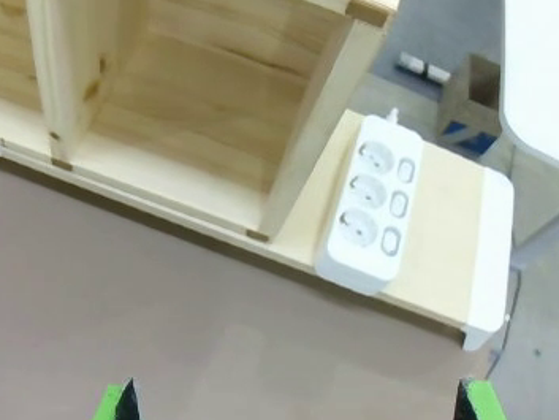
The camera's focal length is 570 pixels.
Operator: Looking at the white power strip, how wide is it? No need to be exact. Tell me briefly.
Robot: Best guess: 3 in.
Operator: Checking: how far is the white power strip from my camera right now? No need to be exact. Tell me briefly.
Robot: That's 20 in.
